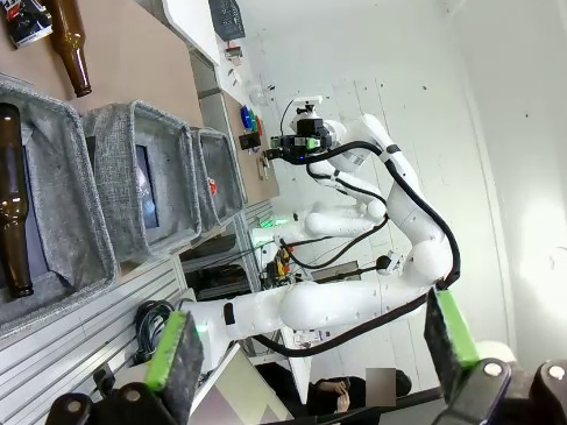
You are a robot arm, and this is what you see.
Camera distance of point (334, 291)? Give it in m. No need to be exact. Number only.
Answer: 1.01
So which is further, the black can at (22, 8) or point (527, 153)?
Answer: point (527, 153)
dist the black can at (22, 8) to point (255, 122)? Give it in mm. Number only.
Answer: 2262
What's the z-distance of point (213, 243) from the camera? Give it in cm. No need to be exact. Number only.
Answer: 226
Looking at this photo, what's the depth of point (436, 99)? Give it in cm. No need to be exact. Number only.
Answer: 330
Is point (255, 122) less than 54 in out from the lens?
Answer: no
